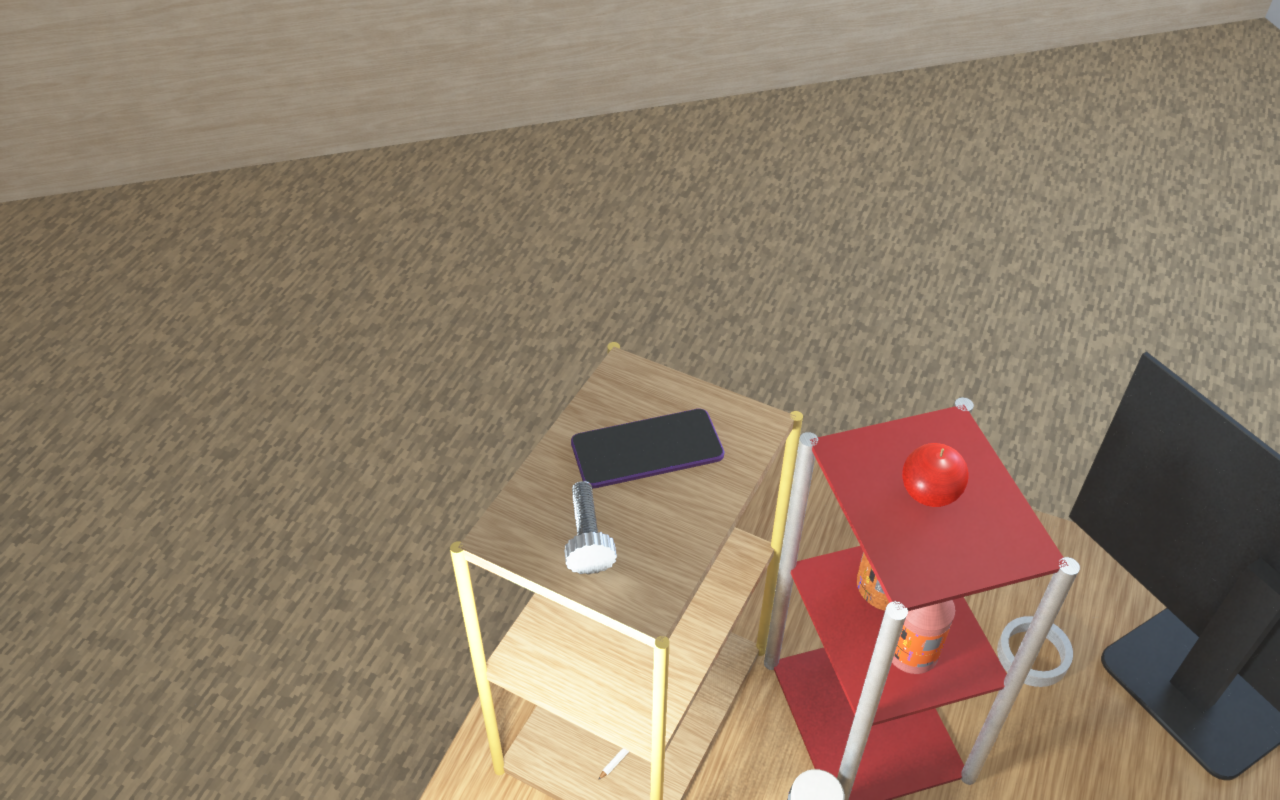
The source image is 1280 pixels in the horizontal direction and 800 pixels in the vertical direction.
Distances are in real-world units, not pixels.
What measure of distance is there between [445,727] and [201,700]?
0.524m

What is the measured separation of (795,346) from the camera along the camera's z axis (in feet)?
10.456

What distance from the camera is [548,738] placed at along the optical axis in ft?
4.952

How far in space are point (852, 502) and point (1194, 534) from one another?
1.806 ft

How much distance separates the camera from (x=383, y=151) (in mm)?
3788

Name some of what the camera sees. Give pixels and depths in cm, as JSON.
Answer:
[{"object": "bolt", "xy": [588, 543], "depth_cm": 108.5}]

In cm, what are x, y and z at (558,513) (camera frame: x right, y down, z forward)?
(-8.1, 11.3, 116.6)

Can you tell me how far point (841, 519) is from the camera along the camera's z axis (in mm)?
1769

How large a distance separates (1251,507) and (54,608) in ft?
7.882

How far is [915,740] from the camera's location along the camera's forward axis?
1518 mm

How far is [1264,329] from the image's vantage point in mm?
3239

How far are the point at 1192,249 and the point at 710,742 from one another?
8.707ft

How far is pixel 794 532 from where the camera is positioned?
4.470 feet

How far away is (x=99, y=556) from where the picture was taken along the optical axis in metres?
2.710

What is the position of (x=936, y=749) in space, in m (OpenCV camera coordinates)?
(0.383, 0.451, 1.510)

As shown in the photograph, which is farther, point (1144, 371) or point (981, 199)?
point (981, 199)

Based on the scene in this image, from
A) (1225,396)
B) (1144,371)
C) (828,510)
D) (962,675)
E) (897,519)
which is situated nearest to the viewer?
(897,519)

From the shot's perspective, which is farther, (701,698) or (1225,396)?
(1225,396)
